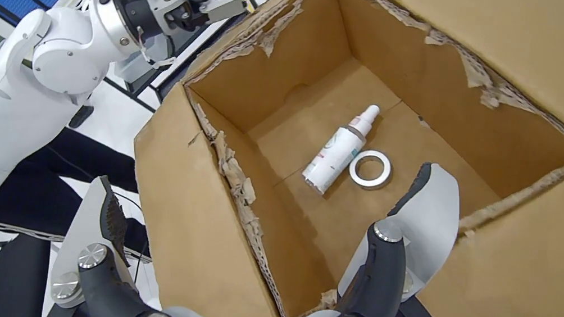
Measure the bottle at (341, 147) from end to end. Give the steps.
True size ≈ 14.0 cm
Edges: (311, 185), (377, 105)
Size in pixels = sqrt((377 - 311)^2 + (185 - 105)^2) = 104 px
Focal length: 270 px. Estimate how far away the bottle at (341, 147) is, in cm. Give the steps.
Depth = focal length * true size / size in pixels = 270 * 14.0 / 104 = 36.3 cm
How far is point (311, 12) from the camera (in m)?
0.335
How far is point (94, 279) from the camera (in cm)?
7.2
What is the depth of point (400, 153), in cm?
34.1
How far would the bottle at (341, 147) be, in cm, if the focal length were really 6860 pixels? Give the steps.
Depth = focal length * true size / size in pixels = 6860 * 14.0 / 104 = 923.5 cm
